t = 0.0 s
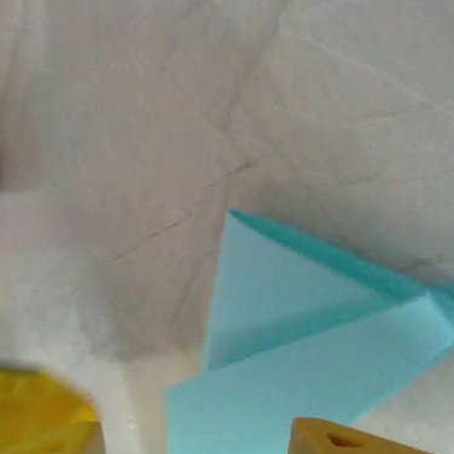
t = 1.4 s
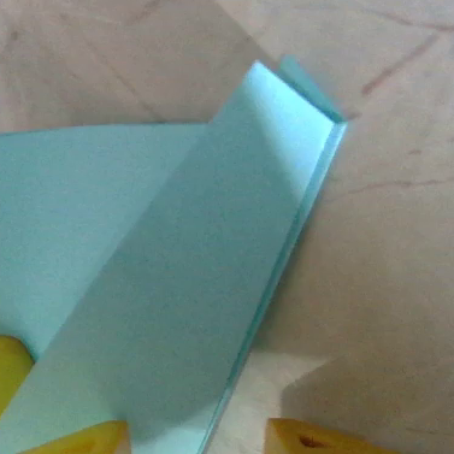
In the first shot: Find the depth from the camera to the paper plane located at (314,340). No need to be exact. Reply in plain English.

The paper plane located at (314,340) is at a depth of 0.14 m.

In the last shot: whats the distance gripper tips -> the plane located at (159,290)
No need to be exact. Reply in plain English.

From the end effector fingertips to the plane located at (159,290) it is 0.03 m.

